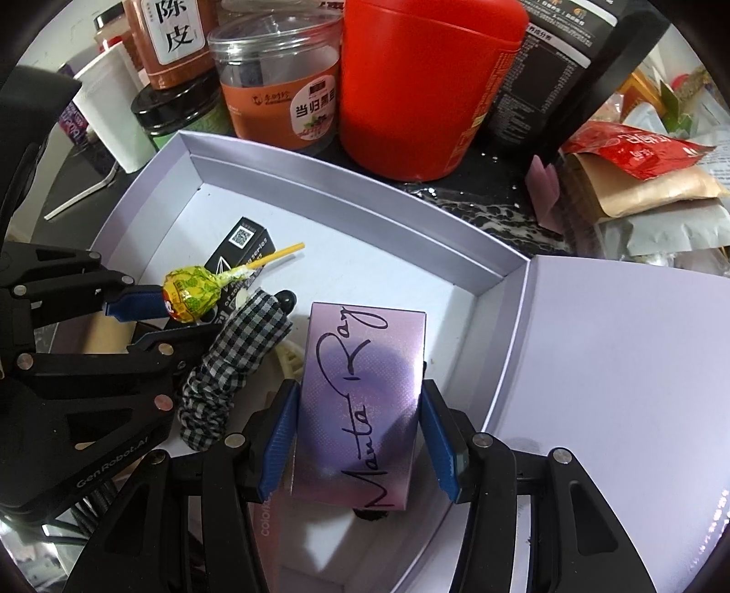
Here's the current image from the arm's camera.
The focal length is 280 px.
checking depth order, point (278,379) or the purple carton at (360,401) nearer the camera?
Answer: The purple carton at (360,401).
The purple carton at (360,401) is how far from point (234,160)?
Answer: About 15.1 cm.
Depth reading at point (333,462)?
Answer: About 10.1 cm.
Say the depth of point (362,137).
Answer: About 16.0 cm.
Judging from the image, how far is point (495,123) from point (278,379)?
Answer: About 24.6 cm.
